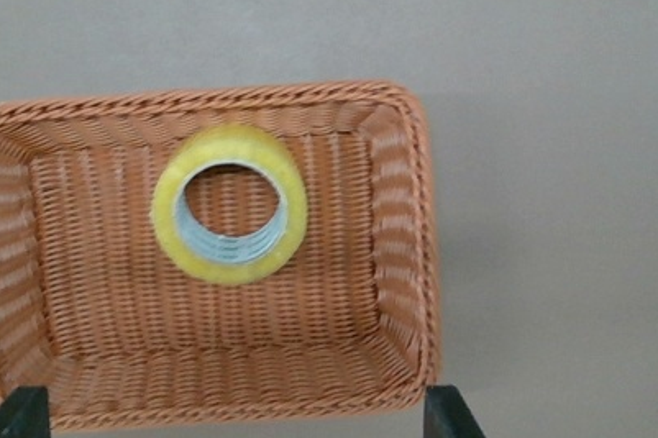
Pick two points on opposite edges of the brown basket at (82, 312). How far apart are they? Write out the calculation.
True size ≈ 22.3 cm
Opposite edges: (187, 92), (207, 420)
Size in pixels = √((207 - 187)² + (420 - 92)²) = 329 px
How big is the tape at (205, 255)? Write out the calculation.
True size ≈ 11.4 cm
Opposite edges: (229, 125), (229, 284)
Size in pixels = 284 - 125 = 159 px
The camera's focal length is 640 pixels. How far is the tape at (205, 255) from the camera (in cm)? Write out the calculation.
Depth = focal length × true size / size in pixels = 640 × 11.4 / 159 = 45.9 cm
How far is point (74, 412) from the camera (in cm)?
43.7
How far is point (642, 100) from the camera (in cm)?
48.7
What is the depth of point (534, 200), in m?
0.493
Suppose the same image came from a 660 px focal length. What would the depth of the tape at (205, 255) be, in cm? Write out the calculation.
Depth = focal length × true size / size in pixels = 660 × 11.4 / 159 = 47.3 cm
